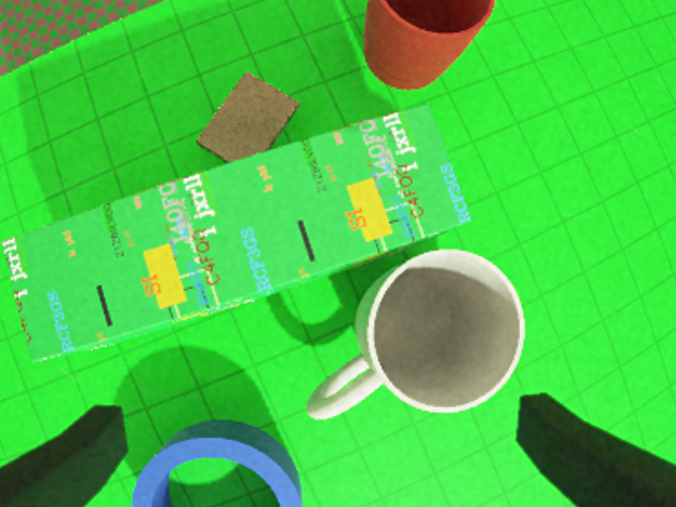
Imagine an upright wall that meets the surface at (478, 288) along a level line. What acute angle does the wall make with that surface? 2 degrees.
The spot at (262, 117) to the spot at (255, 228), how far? 135 millimetres.
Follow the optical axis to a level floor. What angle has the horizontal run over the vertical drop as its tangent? 7 degrees.
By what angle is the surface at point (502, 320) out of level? 89 degrees.
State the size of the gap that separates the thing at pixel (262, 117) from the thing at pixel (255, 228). 17 millimetres.
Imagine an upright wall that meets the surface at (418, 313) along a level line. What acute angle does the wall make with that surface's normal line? 0 degrees.
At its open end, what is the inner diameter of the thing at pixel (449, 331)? 72 millimetres.
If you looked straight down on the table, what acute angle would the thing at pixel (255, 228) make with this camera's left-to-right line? 19 degrees.
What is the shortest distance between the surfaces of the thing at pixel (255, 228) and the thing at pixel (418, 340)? 7 millimetres.
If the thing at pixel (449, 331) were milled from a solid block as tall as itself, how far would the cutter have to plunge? 95 millimetres.
